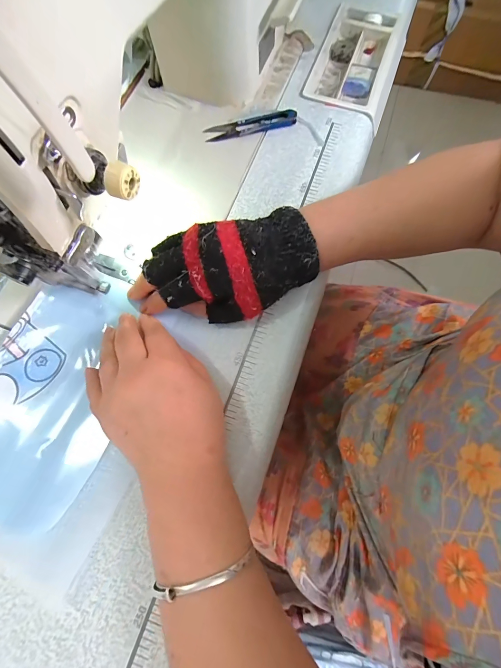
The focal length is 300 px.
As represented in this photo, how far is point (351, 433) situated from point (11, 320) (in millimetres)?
393

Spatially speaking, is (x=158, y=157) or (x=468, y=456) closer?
(x=468, y=456)

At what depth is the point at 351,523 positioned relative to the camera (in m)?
0.349

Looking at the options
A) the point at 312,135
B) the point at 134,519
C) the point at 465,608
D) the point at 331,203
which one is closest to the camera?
the point at 465,608

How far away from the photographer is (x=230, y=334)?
10.95 inches

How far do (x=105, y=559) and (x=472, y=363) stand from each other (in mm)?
305

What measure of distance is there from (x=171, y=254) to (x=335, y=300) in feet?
0.932

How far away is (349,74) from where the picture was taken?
1.279ft

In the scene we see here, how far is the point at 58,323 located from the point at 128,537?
191 millimetres

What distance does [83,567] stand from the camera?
0.225m

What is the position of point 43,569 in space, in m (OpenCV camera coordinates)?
(-0.153, 0.174, 0.222)

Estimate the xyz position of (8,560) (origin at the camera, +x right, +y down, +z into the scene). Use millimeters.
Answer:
(-181, 169, 225)

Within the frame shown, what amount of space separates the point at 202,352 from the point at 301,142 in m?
0.267

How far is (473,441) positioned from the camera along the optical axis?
183mm

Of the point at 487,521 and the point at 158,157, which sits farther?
the point at 158,157

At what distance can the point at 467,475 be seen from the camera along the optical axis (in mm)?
180

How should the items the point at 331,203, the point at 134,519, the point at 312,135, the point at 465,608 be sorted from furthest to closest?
the point at 312,135 → the point at 331,203 → the point at 134,519 → the point at 465,608

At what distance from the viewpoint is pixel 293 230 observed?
246 mm

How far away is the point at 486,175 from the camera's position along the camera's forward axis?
25.8cm

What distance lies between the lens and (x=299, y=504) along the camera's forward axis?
36.7 cm

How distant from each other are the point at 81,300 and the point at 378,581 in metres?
0.410

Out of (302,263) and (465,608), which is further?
(302,263)

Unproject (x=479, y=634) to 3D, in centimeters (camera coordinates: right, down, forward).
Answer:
(11.4, 14.9, 15.0)
